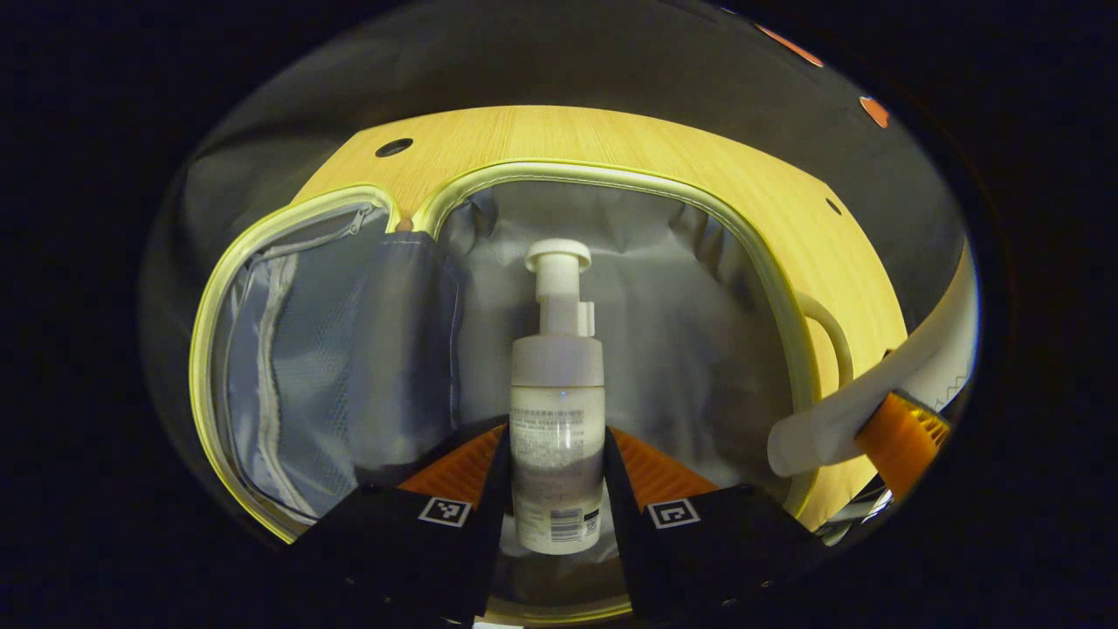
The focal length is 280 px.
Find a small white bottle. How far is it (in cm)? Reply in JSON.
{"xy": [556, 418], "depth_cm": 10.0}
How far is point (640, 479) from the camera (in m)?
0.083
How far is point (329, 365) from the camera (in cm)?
11.6
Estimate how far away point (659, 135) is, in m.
0.349
